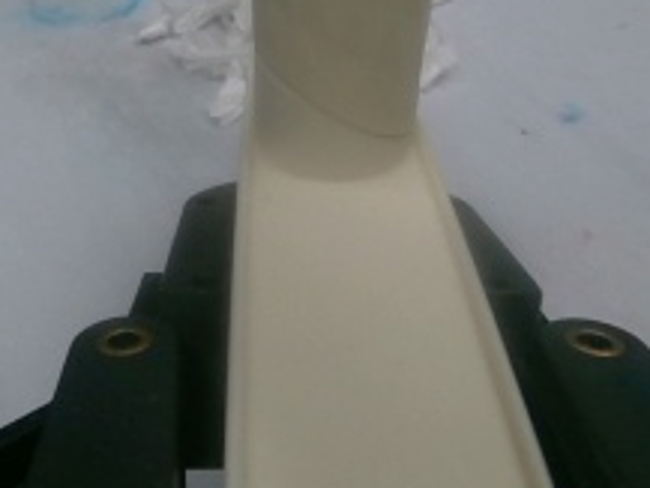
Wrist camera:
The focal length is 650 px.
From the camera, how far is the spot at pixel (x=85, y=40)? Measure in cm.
25.8 centimetres
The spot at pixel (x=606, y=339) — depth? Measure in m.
0.076 metres
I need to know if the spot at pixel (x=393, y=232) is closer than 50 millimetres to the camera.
No
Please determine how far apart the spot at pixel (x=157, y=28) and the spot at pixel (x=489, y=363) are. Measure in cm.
23.6 centimetres
